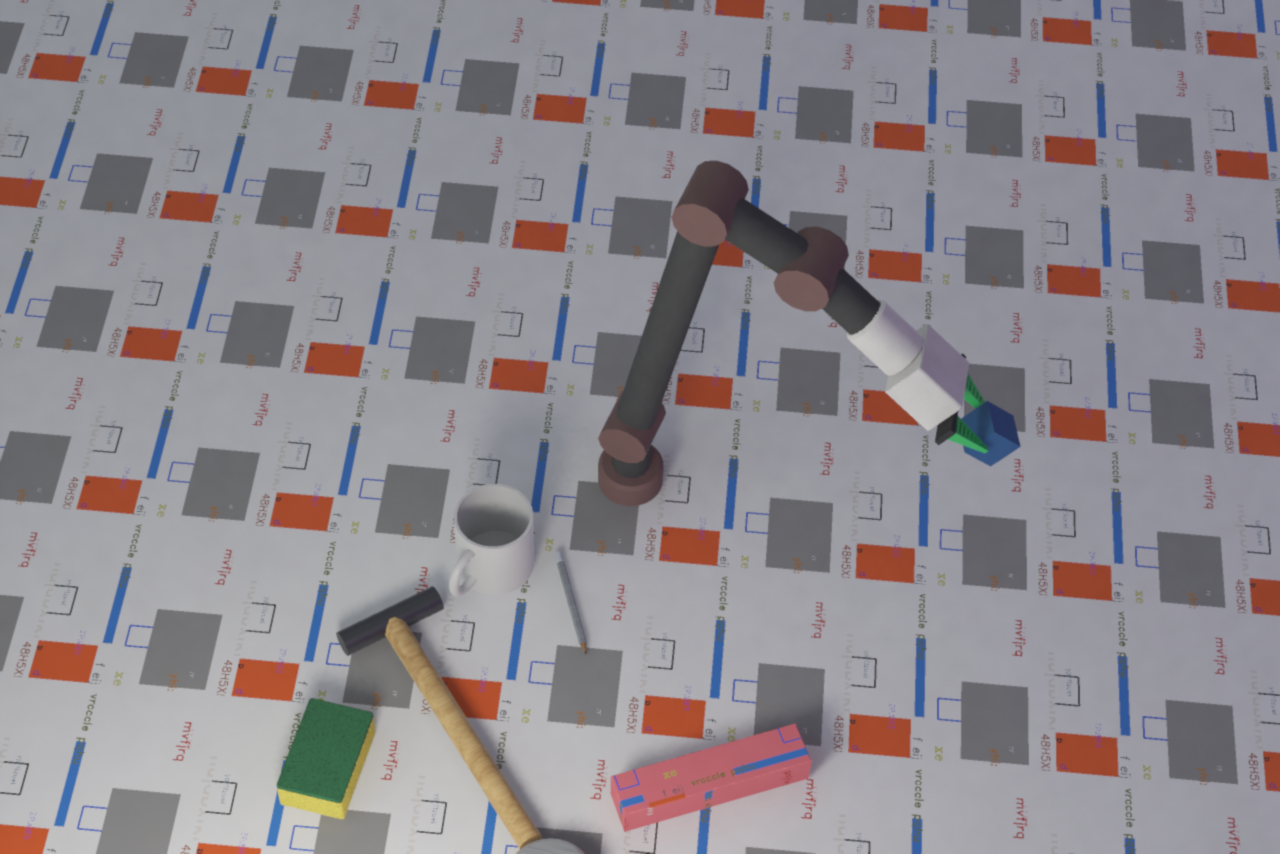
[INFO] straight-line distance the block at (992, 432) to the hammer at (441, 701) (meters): 0.61
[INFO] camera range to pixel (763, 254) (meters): 2.11
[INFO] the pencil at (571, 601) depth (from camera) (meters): 2.40
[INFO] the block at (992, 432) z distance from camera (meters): 2.18
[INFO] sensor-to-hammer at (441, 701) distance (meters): 2.31
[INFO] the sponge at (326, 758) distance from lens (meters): 2.25
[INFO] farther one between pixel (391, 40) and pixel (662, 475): pixel (391, 40)
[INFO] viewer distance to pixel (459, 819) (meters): 2.26
